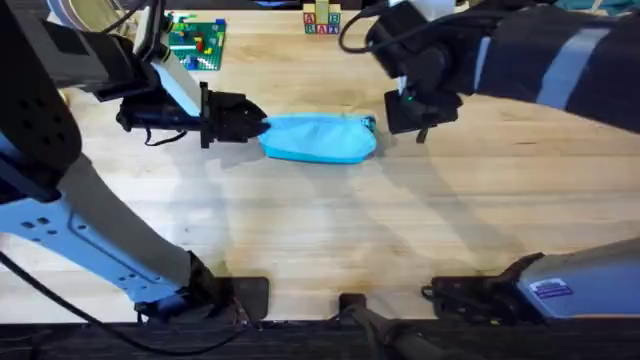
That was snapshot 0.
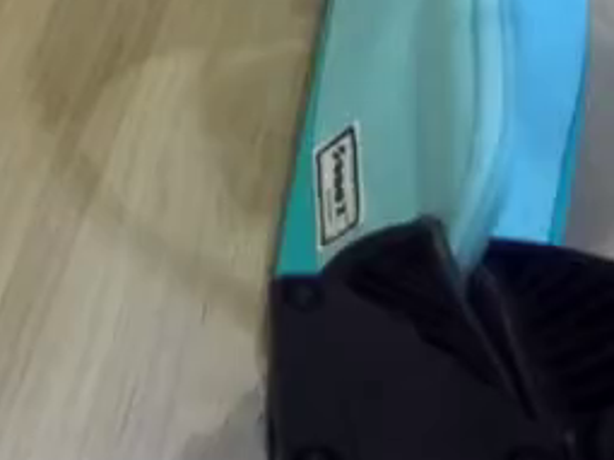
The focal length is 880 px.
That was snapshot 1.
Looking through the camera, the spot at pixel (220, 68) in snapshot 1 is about 31 cm away.
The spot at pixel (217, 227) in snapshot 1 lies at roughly 28 cm from the camera.
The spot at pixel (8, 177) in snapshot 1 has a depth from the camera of 27 cm.
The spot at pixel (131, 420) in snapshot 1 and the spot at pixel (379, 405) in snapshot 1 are 14 cm apart.
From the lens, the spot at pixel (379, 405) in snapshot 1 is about 12 cm away.
